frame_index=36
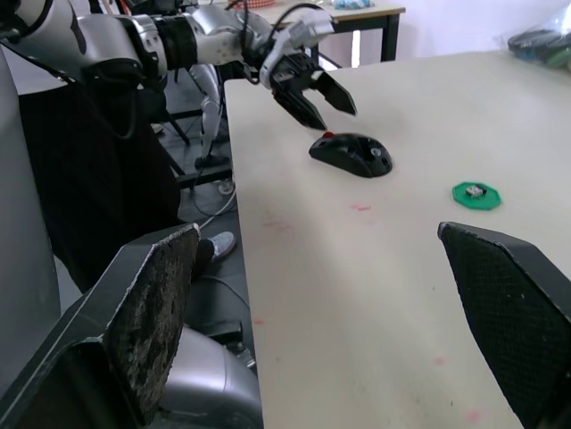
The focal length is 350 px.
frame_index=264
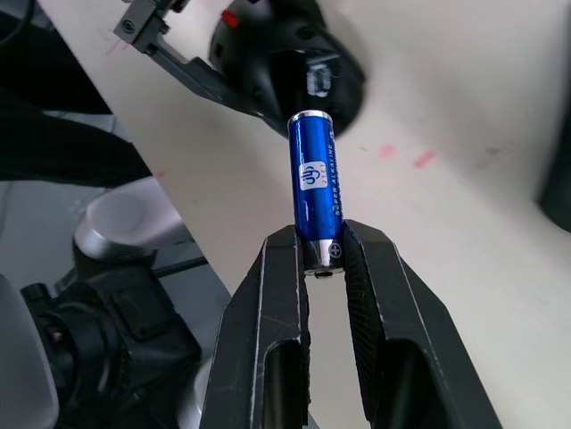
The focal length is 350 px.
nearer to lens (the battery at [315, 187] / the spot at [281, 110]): The battery at [315, 187].
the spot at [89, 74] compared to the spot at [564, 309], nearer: The spot at [564, 309].
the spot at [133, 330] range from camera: 304 mm.
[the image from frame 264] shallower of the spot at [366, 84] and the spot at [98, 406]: The spot at [366, 84].
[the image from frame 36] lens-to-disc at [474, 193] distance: 365 mm.
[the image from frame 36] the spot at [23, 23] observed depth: 297 mm.
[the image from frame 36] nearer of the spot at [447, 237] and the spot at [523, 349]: The spot at [523, 349].
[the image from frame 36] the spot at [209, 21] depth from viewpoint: 416 mm.
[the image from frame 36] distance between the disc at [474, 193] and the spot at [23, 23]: 454 mm.
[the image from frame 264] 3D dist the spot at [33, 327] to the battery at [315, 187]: 247 mm.
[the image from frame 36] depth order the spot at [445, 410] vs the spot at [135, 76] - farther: The spot at [135, 76].
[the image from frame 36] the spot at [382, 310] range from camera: 272 mm.
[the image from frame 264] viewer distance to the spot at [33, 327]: 240 mm.
